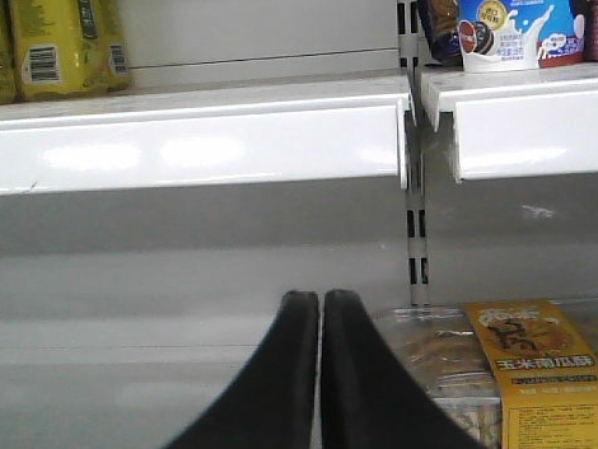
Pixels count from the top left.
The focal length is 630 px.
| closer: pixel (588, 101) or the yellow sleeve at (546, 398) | pixel (588, 101) |
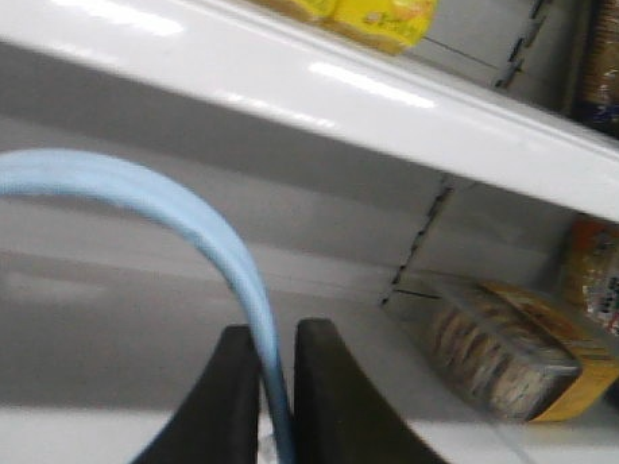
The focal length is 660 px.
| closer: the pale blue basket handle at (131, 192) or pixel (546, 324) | pale blue basket handle at (131, 192) |
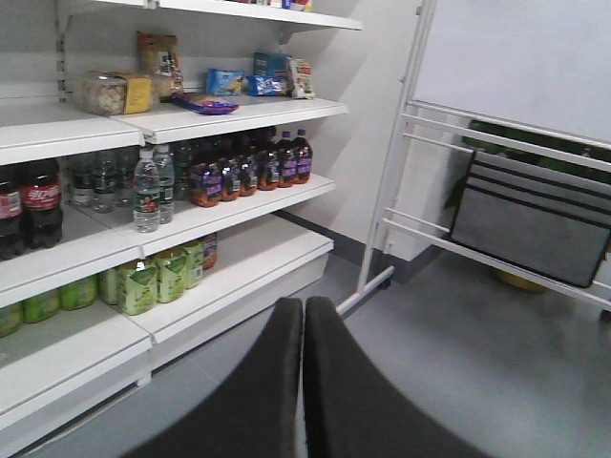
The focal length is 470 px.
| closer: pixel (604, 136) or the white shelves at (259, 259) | pixel (604, 136) |
